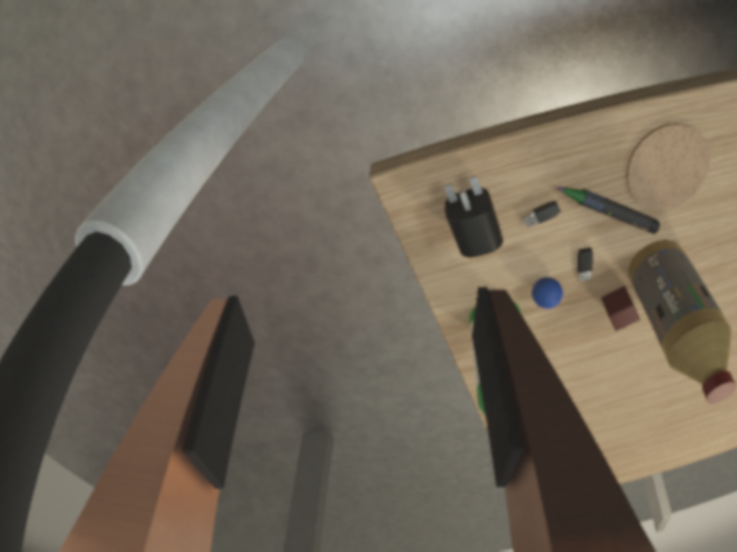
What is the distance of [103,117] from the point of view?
4.070 feet

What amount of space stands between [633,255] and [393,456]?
2.344 meters

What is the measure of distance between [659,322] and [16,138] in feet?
6.334

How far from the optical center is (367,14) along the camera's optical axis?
40.13 inches

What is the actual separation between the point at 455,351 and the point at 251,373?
1.701 metres

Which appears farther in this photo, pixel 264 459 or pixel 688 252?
pixel 264 459

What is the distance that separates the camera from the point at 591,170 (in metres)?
0.354

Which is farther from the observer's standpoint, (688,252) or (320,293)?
(320,293)

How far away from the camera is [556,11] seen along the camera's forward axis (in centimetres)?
95.3

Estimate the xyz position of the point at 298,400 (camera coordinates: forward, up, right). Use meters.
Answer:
(2.165, -0.617, -0.348)

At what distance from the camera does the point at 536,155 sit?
1.153 ft

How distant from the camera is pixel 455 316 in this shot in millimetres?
482

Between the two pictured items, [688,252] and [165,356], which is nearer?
[688,252]

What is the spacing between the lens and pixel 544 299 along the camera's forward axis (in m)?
0.415

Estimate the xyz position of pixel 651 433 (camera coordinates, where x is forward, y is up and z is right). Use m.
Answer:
(0.639, -0.272, 0.484)

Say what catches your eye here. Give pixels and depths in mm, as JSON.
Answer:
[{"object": "marker", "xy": [611, 209], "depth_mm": 359}, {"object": "plug", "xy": [473, 220], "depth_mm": 348}, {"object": "ball", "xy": [547, 293], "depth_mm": 413}, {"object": "cube", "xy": [621, 308], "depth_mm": 418}, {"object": "bottle", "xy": [684, 316], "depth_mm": 323}]

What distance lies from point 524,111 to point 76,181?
5.042 feet

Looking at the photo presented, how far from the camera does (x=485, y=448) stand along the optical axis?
2.375 metres
